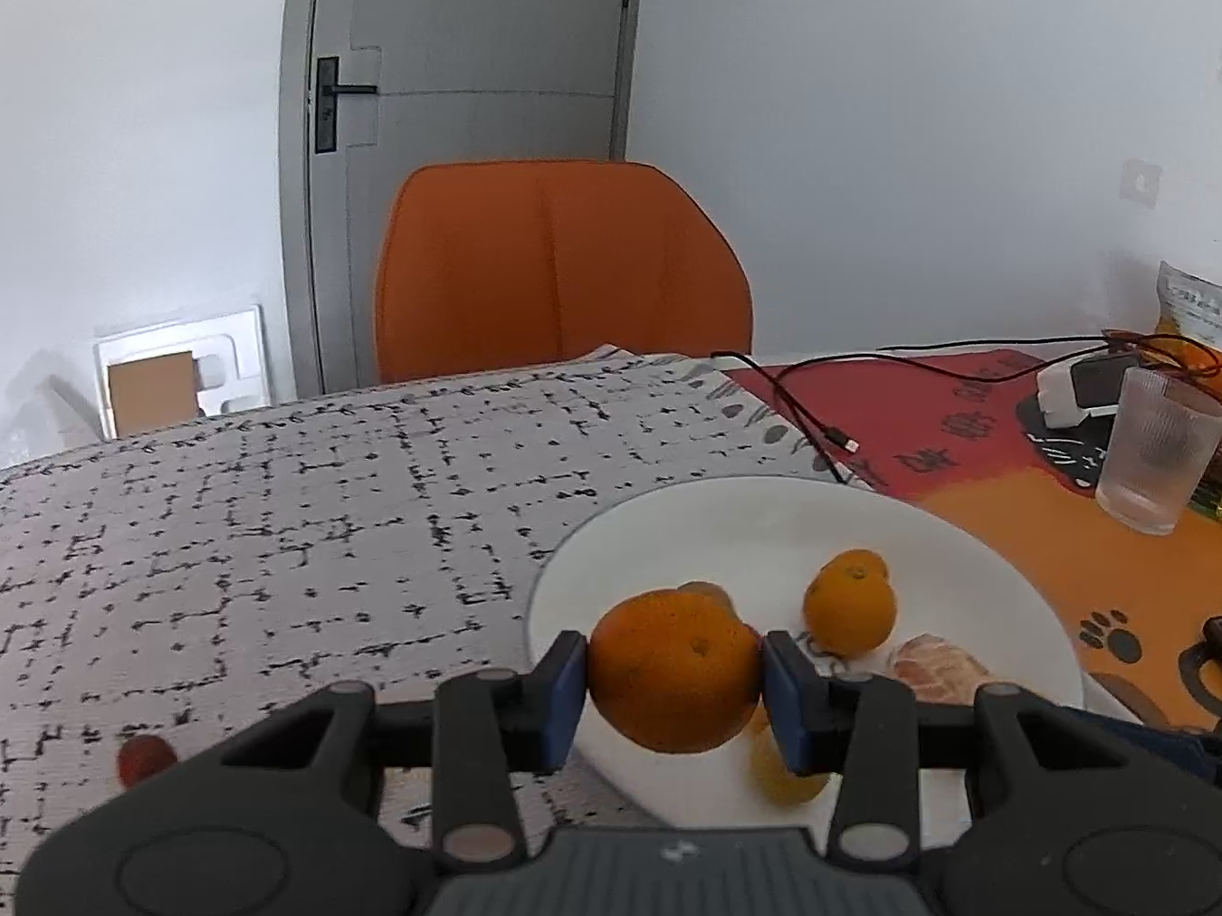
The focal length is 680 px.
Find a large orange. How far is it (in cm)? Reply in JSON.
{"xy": [672, 659], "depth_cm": 13.0}
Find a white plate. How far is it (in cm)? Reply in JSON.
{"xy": [757, 537], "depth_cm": 30.7}
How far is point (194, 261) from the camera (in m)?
1.216
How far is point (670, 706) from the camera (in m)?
0.128
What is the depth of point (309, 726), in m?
0.082
